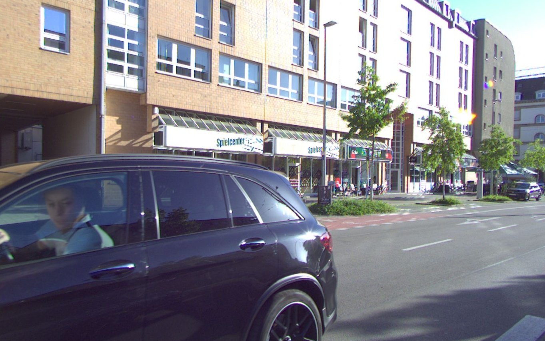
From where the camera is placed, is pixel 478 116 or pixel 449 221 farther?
pixel 478 116

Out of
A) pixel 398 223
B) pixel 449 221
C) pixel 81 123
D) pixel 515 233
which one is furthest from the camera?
pixel 81 123

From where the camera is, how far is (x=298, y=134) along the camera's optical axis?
2714 centimetres

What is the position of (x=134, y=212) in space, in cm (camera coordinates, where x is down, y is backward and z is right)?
(26, -248, -89)

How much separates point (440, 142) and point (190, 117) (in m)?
17.7

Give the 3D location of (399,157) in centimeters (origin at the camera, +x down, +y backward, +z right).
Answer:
(-118, -4003, 1203)

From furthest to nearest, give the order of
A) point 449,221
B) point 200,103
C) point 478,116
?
point 478,116 > point 200,103 > point 449,221

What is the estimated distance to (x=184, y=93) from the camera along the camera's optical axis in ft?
65.0

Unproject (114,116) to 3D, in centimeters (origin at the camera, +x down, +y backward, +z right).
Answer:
(-243, -1778, -735)

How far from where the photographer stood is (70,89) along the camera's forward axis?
15695 millimetres

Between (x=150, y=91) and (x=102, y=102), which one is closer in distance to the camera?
(x=102, y=102)

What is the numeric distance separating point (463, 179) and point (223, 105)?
38.0 metres

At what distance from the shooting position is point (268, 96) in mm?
24332

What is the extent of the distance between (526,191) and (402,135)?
35.9ft

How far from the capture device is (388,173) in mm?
38018

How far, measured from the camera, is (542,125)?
7698 centimetres

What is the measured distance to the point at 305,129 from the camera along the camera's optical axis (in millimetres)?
27668

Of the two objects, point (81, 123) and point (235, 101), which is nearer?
point (81, 123)

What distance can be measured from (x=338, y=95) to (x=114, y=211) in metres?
28.4

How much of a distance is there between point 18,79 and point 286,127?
1605 centimetres

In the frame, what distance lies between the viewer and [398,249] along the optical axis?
897cm

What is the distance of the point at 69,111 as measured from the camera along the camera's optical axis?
1898 centimetres

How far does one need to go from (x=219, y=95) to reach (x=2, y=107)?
35.4 ft
